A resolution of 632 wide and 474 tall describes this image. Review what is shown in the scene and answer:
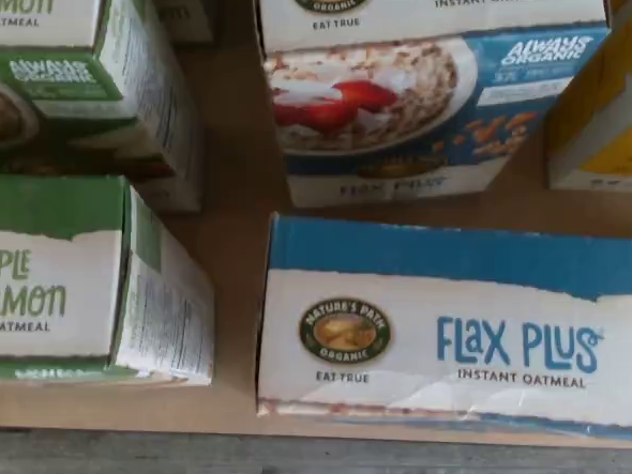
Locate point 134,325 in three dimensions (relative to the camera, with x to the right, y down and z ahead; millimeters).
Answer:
(-63, 31, 223)

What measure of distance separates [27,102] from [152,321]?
0.344 feet

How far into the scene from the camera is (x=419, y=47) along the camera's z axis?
0.764 feet

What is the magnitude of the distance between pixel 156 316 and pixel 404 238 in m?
0.10

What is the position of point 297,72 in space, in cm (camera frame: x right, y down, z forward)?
(-0.7, -6.0, 23.8)

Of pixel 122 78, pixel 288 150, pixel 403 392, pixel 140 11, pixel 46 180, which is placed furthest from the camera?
pixel 288 150

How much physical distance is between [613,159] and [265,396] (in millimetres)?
258

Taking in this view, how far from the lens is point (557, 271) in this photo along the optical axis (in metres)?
0.21

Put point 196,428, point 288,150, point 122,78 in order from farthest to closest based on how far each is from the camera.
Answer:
1. point 196,428
2. point 288,150
3. point 122,78

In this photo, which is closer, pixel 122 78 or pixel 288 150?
pixel 122 78

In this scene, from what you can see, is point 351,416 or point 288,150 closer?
point 351,416

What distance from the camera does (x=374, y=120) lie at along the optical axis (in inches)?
11.10

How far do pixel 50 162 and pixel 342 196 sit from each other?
164 millimetres

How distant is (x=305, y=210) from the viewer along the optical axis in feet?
1.38

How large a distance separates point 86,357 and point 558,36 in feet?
0.64

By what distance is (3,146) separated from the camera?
0.31 m

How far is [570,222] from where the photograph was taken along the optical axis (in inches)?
16.54

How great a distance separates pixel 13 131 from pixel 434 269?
0.669 feet

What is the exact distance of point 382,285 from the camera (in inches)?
8.21

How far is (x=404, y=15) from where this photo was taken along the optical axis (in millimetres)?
233

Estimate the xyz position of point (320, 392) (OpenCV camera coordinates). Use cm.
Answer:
(0.2, 4.9, 20.1)

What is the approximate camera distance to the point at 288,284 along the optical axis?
0.21 m
